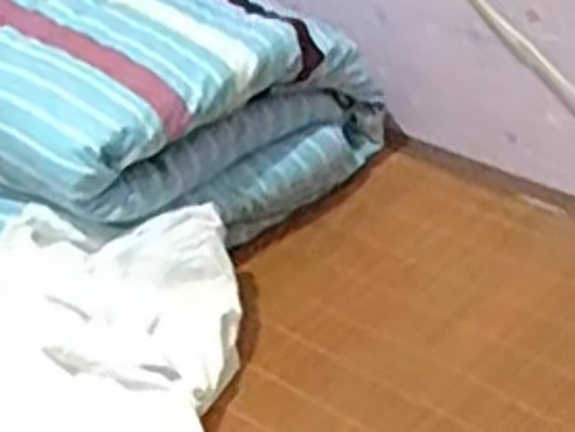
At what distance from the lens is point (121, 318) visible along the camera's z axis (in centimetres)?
127.5

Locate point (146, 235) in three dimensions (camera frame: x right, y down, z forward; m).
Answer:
(-0.154, 0.022, 1.311)

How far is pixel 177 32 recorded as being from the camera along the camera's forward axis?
140.5cm

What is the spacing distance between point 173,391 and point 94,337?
13.8cm

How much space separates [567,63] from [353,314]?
401mm

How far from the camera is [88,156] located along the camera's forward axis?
1255 millimetres

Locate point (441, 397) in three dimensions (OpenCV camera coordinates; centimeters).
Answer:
(16.4, 19.5, 128.8)

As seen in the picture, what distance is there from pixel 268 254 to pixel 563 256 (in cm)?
36.0

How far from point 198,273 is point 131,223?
3.79 inches

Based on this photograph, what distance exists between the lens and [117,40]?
1377mm

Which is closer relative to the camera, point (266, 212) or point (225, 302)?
point (225, 302)

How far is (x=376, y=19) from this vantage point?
5.538 feet

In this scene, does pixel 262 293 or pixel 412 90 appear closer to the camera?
pixel 262 293

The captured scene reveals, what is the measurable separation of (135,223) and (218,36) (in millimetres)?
247

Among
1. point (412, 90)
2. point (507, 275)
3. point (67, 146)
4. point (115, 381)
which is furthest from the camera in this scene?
point (412, 90)

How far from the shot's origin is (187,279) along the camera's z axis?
128.8cm

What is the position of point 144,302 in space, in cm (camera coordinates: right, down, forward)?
(-15.3, 9.2, 128.2)

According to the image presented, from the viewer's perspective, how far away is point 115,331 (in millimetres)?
1272

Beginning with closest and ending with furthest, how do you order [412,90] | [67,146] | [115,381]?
[115,381] → [67,146] → [412,90]

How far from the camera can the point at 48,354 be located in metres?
1.232

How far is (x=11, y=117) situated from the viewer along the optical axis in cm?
137.1

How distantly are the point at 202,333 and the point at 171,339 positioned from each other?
3.3 cm

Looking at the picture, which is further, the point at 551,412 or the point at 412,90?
the point at 412,90
